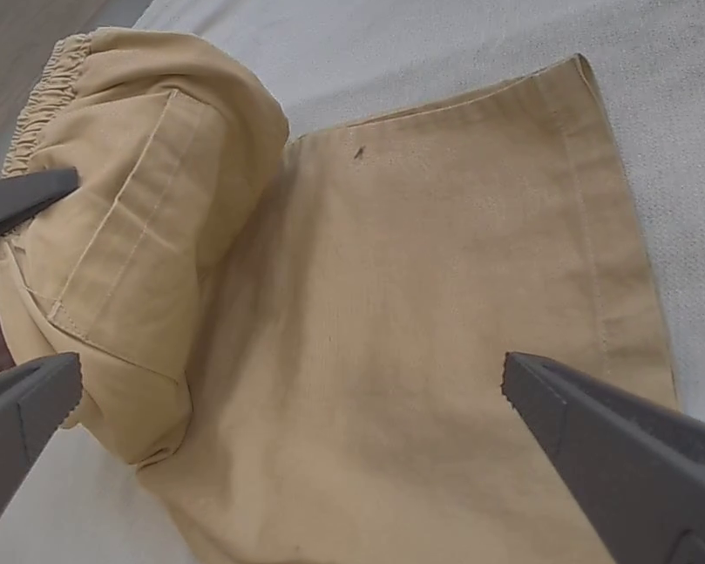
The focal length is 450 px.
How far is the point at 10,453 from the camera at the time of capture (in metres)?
0.066

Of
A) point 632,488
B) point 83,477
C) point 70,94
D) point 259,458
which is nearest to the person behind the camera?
point 632,488

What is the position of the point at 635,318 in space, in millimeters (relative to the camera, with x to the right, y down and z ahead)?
(104, 19, 160)

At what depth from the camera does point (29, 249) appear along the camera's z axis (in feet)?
0.548

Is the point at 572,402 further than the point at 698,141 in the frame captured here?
No

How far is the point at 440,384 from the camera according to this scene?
0.196 meters

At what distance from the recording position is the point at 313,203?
0.919ft

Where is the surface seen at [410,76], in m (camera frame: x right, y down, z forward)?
(0.041, -0.132, 0.277)

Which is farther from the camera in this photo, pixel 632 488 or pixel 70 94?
pixel 70 94

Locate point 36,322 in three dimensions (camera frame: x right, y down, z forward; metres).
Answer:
(-0.126, 0.024, 0.162)

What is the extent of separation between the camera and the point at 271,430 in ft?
0.760

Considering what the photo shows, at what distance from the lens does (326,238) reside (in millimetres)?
264

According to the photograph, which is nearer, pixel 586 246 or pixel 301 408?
pixel 586 246

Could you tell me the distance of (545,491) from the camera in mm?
157

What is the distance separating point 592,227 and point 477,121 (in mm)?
88

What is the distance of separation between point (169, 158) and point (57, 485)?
10.88 inches

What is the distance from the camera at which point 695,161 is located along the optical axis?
16.1cm

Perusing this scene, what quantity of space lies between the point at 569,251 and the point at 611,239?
0.058 ft

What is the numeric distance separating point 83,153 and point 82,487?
241mm

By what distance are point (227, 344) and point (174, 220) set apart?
0.103 m

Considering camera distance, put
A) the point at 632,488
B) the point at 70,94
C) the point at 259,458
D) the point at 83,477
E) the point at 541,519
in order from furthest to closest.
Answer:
the point at 83,477 > the point at 259,458 > the point at 70,94 > the point at 541,519 > the point at 632,488

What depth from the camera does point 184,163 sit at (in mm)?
194

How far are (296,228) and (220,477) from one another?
0.148m
